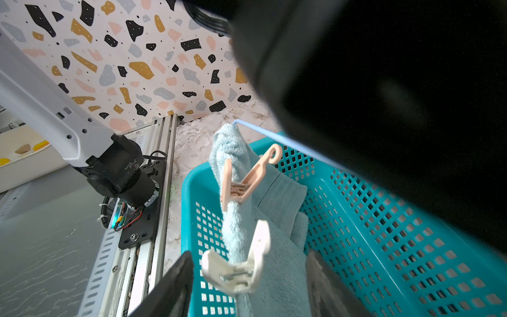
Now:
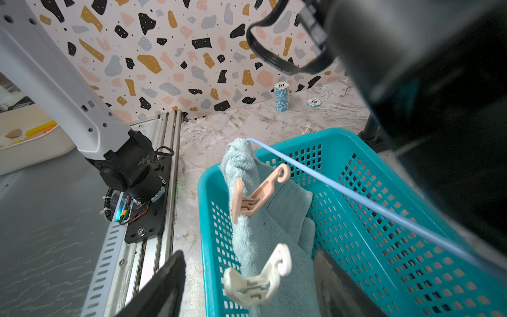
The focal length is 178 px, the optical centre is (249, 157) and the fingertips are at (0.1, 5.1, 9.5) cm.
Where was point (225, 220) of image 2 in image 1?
[213, 221]
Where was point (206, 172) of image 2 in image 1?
[193, 171]
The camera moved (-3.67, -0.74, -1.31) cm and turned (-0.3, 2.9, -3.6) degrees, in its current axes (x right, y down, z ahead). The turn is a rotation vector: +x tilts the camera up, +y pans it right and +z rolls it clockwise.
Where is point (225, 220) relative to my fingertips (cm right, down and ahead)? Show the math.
Match in image 1: (213, 221)
Lens distortion: small
Corrected for the turn = (213, 221) rotated by (0.3, -2.9, 3.6) degrees = (200, 218)
Shift in x = 200 - 225 = -25 px
Pixels from centre = 200 - 249 = -49 px
Depth = (focal length * move right - pixels from centre * move ahead) / shift = (178 * (-3.67) - (-49) * (-1.31)) / (-25) = (-653.26 - 64.19) / (-25) = -717.45 / (-25) = 28.7 cm
Right of the camera: about -3.9 cm
Down from the camera: about 9.5 cm
From the fingertips = (right, down, depth) - fingertips = (-3.9, 9.5, 28.7) - (0.1, 5.1, 9.5) = (-4.0, 4.4, 19.2) cm
Would closing now pinch that exact spot? no
